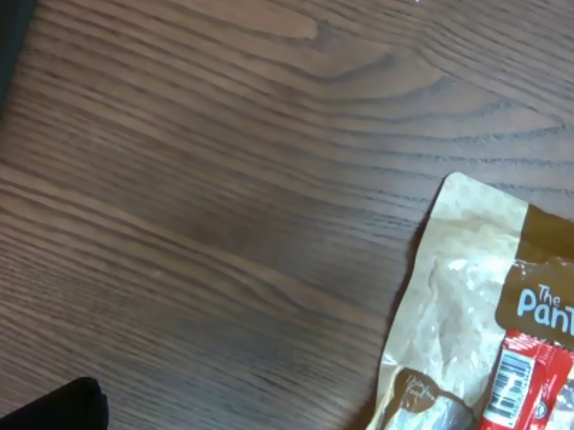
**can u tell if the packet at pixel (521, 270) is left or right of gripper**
Right.

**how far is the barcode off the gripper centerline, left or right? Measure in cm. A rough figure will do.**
Right by 8 cm.

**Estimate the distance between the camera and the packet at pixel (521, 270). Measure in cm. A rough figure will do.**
About 22 cm.

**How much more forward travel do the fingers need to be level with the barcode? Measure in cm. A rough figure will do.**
About 9 cm.

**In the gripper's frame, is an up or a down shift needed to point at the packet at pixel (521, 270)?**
Down.

